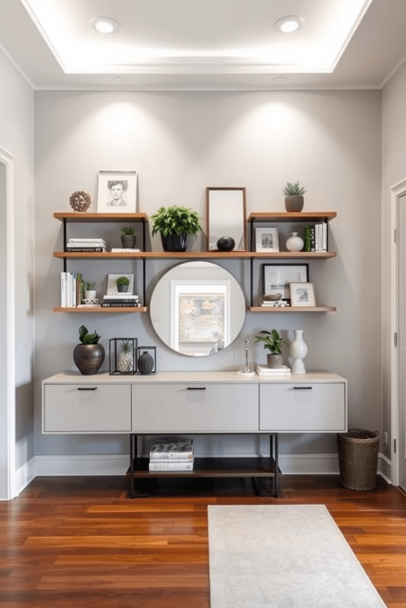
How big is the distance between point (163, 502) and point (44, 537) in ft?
2.55

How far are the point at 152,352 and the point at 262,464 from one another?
1119 millimetres

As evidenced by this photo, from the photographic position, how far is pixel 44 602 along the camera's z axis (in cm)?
207

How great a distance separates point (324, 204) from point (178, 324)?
4.64ft

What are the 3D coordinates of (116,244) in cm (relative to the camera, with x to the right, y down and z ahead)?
(-64, -45, 364)

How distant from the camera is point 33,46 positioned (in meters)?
3.04

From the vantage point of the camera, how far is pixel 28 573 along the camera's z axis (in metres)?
2.29

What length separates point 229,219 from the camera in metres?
3.58

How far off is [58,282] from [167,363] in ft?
3.32

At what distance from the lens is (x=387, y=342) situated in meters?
3.52

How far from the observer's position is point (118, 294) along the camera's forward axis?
11.3 feet

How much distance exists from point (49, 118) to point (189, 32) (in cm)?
122

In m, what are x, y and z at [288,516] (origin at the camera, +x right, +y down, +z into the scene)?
(0.51, 1.26, 2.88)

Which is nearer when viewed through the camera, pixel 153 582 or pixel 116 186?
pixel 153 582

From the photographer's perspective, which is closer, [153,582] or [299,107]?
[153,582]

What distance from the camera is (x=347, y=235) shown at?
11.9 ft

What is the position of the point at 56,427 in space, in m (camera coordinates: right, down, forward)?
(-0.96, 0.81, 3.21)

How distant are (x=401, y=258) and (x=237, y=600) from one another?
2.34m

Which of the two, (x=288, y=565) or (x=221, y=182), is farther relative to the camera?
(x=221, y=182)

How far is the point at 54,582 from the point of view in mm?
2219

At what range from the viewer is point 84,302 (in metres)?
3.46
